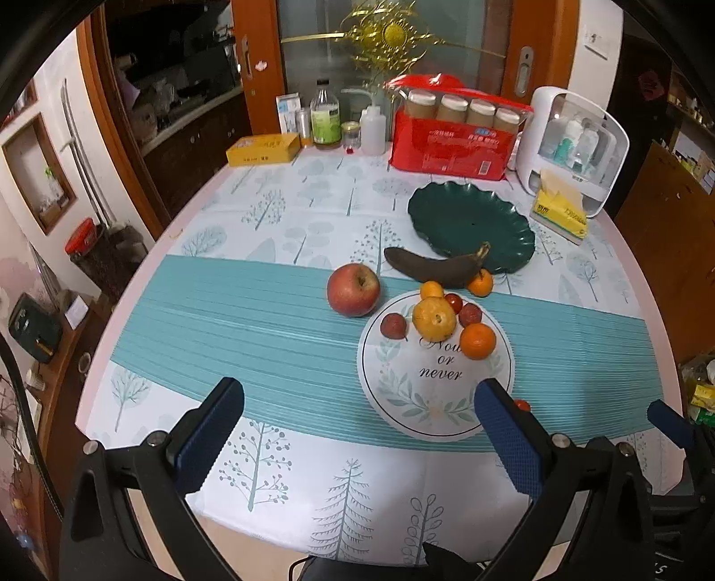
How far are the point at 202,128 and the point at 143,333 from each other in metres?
1.594

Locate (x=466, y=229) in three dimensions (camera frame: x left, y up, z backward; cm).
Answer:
(-19.9, 13.2, -45.4)

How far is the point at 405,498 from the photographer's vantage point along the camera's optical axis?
0.231 meters

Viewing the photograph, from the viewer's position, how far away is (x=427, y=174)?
0.577m

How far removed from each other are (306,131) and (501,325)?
2.178 feet

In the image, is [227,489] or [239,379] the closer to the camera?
[227,489]

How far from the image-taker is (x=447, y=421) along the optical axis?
0.279 metres

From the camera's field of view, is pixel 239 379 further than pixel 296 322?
No

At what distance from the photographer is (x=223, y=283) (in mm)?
396

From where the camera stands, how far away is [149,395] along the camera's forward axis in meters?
0.286

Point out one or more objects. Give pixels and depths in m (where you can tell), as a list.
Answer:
- red apple [353, 289]: 0.320 m
- yellow tissue pack [561, 210]: 0.436 m
- yellow pear [435, 318]: 0.305 m
- white organizer [577, 148]
- dark banana [431, 268]: 0.356 m
- empty green plate [469, 219]: 0.471 m

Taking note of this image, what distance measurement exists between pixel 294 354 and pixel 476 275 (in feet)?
0.872

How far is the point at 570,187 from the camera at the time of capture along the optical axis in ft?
1.469

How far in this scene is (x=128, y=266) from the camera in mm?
1157

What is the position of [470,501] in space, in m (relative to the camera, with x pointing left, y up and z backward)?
(-0.124, -0.216, -0.222)

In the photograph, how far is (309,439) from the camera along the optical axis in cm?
27.0

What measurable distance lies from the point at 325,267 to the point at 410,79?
0.422 m

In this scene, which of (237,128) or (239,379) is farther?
(237,128)
